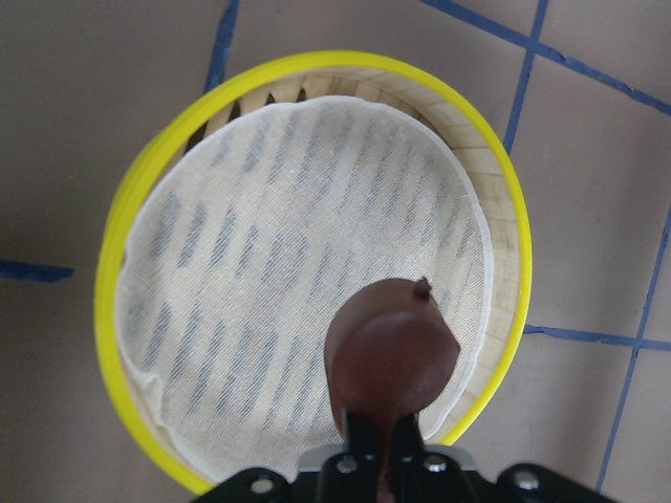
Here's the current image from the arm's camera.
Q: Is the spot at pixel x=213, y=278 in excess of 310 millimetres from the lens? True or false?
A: False.
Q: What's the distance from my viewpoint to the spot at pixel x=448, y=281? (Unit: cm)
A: ~29.0 centimetres.
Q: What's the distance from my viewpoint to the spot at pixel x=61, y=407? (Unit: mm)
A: ~297 millimetres.
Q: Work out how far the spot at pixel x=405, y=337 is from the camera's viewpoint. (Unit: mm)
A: ~133 millimetres.
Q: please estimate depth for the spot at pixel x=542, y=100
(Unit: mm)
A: ~410 millimetres.
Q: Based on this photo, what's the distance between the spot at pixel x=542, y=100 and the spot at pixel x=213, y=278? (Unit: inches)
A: ~12.7 inches.
